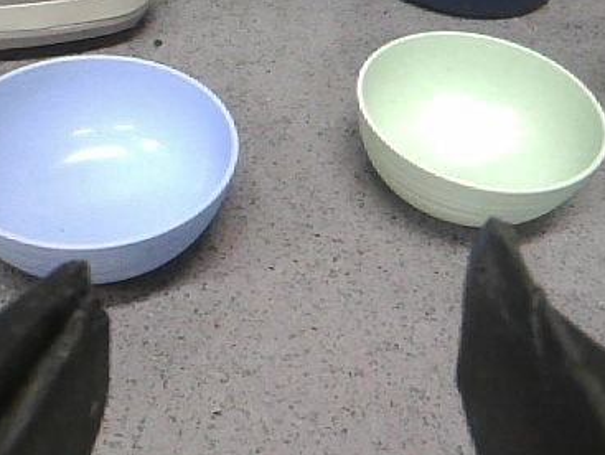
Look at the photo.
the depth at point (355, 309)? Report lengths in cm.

Seen from the camera, point (355, 309) lies at a depth of 39.6 centimetres.

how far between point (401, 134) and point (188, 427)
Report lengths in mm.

Point (401, 134) and point (188, 427) are 213 millimetres apart.

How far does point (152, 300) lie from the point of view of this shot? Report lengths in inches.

In camera coordinates, point (152, 300) has a depth of 15.2 inches.

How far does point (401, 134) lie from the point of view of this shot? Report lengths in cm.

Point (401, 134) lies at roughly 47.1 centimetres from the camera.

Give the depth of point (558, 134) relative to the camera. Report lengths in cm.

The estimated depth of point (558, 134) from the camera is 45.2 centimetres.

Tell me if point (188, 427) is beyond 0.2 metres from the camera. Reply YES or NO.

YES

